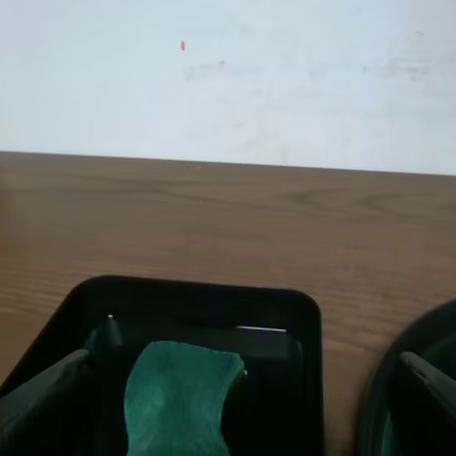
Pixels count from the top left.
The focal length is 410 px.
[request] The sponge near (180, 385): nearer than 200 mm to the end effector's fingertips? Return JSON.
[reply] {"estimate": true}
